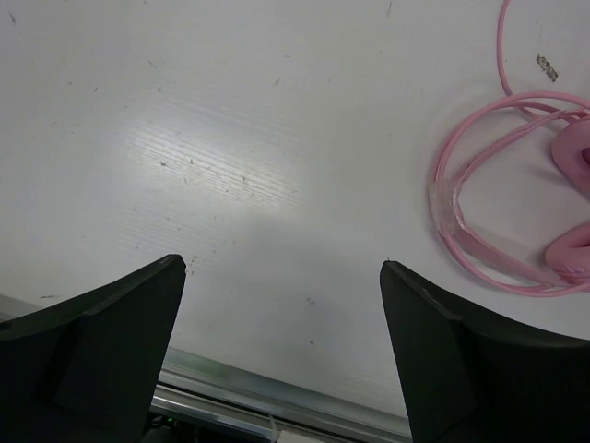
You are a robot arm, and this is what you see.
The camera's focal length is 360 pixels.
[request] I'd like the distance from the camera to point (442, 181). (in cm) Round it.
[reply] 36 centimeters
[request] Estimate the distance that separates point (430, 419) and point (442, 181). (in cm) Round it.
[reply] 30 centimeters
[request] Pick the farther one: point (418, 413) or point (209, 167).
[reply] Point (209, 167)
